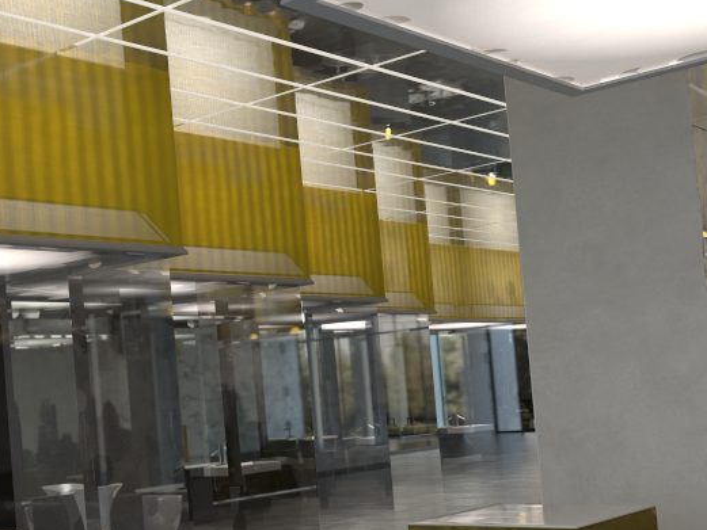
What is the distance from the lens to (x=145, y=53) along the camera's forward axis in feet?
40.3

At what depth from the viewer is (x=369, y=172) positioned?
20.8 m

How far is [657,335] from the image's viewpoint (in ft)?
39.0

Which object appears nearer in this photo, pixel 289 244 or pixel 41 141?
pixel 41 141

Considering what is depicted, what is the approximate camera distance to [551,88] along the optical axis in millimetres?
8595

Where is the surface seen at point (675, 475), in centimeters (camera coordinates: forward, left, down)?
(1172, -278, 194)

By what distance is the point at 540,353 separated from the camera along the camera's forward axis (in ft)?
40.7

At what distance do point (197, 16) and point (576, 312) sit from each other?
4.59 m

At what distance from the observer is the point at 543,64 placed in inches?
315

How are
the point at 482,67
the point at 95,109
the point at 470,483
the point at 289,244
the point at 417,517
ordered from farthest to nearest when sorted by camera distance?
the point at 470,483 > the point at 417,517 > the point at 289,244 > the point at 95,109 > the point at 482,67

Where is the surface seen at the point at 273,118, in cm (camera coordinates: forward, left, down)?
(1596, 106, -194)

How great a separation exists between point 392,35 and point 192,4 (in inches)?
186

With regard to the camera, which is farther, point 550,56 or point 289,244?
point 289,244

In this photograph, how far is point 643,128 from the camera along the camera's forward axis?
474 inches

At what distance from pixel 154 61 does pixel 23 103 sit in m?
1.95

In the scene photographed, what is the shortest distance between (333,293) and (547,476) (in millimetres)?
9406

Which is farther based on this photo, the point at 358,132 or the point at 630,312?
the point at 358,132

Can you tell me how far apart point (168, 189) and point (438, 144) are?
23.4 ft

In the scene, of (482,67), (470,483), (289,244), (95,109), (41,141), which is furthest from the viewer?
(470,483)

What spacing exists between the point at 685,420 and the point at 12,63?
6981 mm

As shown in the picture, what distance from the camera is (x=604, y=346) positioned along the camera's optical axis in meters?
12.1

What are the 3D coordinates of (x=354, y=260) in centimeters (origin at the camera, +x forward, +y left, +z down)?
(2206, 1, -7)

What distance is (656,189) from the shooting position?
11955mm
